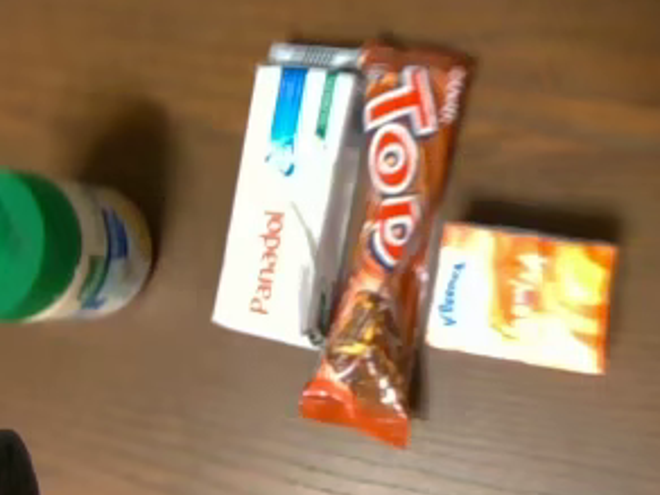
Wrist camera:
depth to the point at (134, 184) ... 15.6 inches.
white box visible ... YES.
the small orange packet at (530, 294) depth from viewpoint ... 11.7 inches.
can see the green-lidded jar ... YES.
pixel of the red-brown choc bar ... (392, 233)
